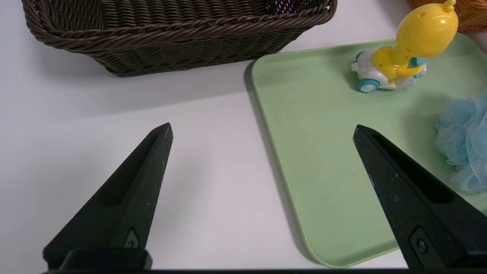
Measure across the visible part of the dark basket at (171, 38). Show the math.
Actual size: about 26.4 cm
Edge pixels: (35, 38), (296, 38)
Apparent size = 296 - 35 = 261 px
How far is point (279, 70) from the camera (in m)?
0.342
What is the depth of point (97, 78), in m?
0.307
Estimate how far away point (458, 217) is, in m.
0.069
